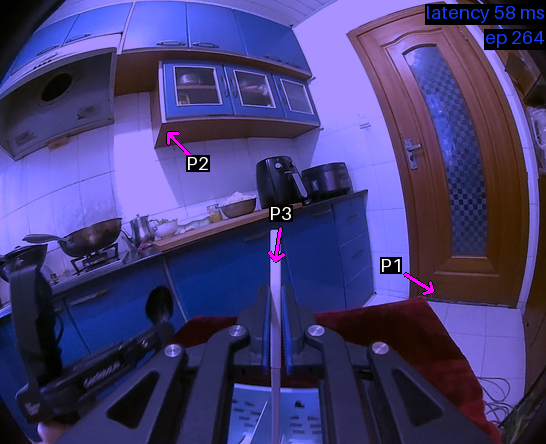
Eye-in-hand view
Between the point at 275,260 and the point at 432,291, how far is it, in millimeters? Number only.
1446
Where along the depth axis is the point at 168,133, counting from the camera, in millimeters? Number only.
861
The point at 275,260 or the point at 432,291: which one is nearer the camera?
point at 275,260
